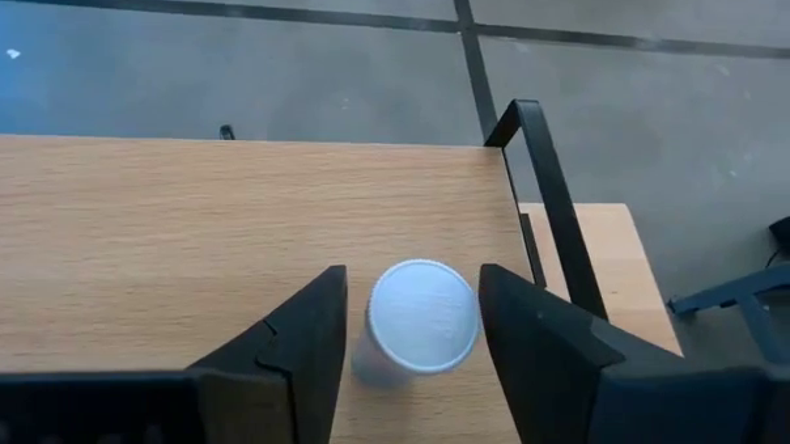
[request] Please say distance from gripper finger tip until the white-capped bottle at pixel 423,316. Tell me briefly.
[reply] Around 1.8 cm, I'd say.
